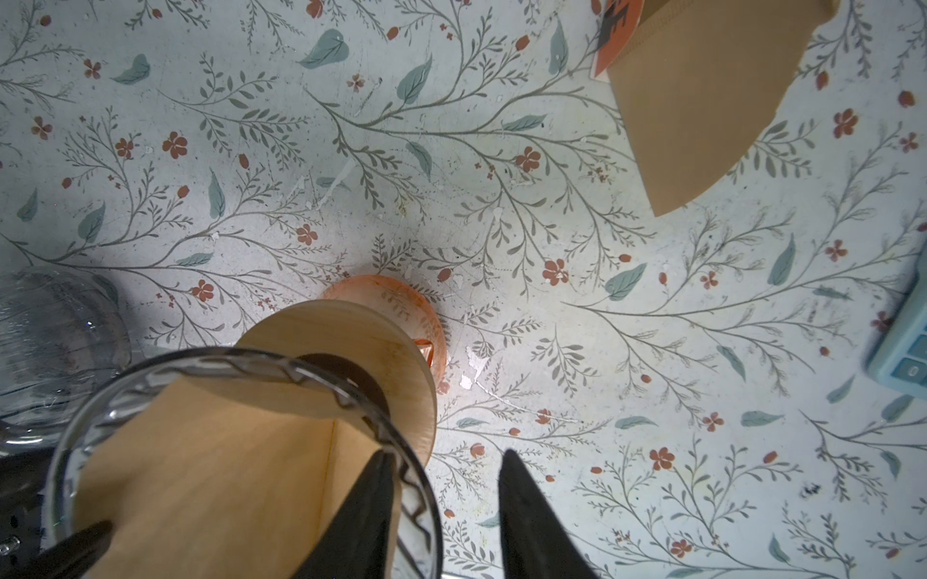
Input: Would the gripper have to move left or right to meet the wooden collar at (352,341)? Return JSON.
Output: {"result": "left"}
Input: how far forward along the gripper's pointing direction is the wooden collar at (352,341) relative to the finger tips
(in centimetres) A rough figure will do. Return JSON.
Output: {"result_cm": 5}
